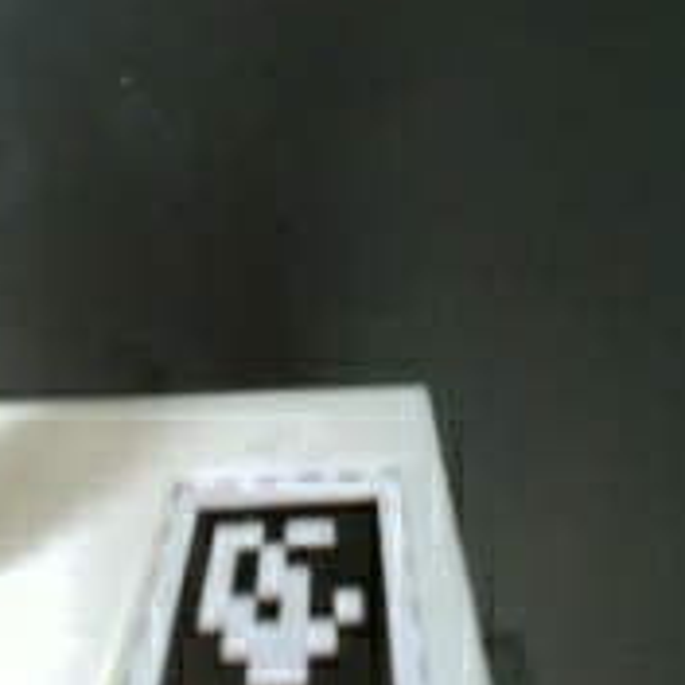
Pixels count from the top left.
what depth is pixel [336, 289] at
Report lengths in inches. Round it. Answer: 5 inches
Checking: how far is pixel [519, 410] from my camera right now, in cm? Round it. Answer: 14 centimeters
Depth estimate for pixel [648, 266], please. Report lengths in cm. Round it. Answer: 14 centimeters
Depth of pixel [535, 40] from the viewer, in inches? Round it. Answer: 5 inches
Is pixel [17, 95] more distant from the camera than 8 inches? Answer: nope
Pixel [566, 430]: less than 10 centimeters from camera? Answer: nope
